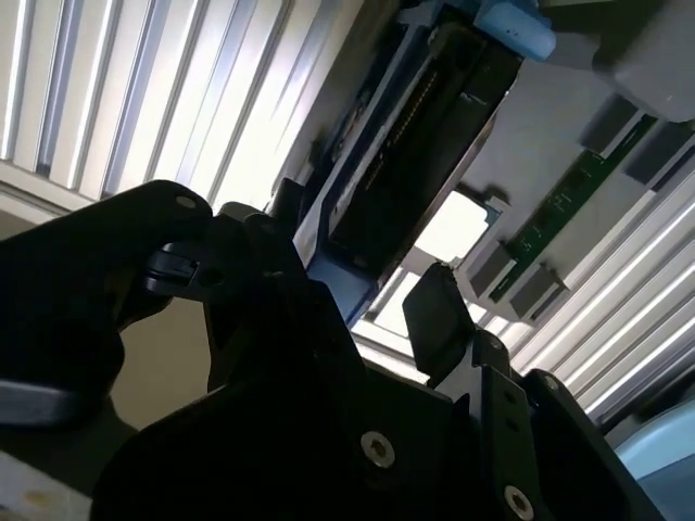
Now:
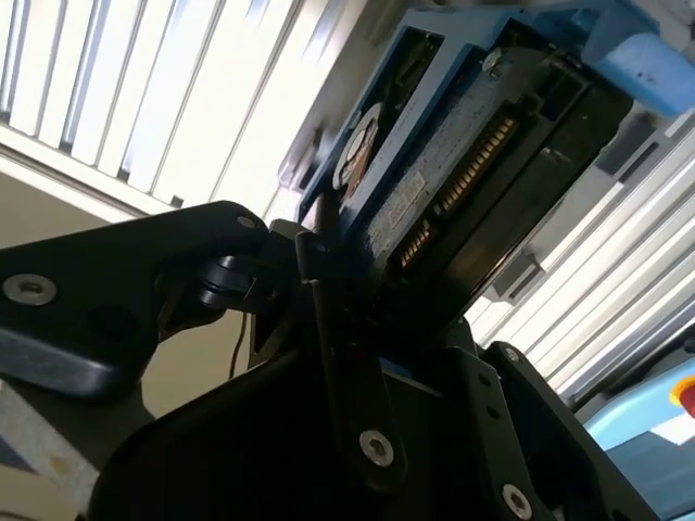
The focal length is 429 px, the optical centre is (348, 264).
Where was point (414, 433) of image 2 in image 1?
on the gripper
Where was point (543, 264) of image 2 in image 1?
[566, 281]
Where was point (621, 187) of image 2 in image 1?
[652, 195]
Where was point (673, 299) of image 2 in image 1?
out of view
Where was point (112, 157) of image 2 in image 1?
[93, 180]
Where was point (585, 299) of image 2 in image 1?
[612, 316]
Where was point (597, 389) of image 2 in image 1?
[627, 410]
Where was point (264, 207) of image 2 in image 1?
hidden
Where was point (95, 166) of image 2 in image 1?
[75, 190]
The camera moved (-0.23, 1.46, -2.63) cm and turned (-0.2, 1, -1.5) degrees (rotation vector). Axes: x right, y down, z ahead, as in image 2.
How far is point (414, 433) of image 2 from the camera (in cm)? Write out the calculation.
In image 1: it moves with the camera, so can't triangulate
Estimated depth ≈ 8.0 cm
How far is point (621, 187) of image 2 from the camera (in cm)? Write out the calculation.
In image 1: (652, 195)
Lens distortion: small
With the camera's turn undone = (652, 195) rotated by (0.2, -1, 1.5) degrees = (643, 202)
Shift in x = 643 − 621 = 22 px
Pixels from centre = 643 − 348 = 295 px
Depth = (focal length × move right − pixels from centre × move ahead) / shift = (429 × (-0.23) − 295 × (-2.63)) / 22 = (-98.67 − (-775.85)) / 22 = 677.18 / 22 = 30.8 cm
